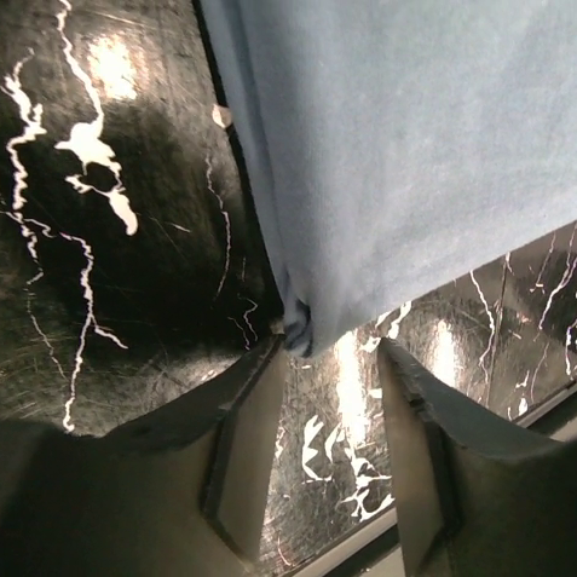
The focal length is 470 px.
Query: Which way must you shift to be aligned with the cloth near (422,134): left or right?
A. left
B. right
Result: B
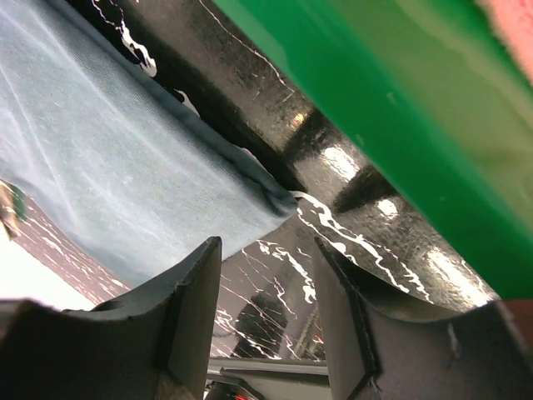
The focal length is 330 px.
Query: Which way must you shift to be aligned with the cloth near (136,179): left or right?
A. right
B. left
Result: B
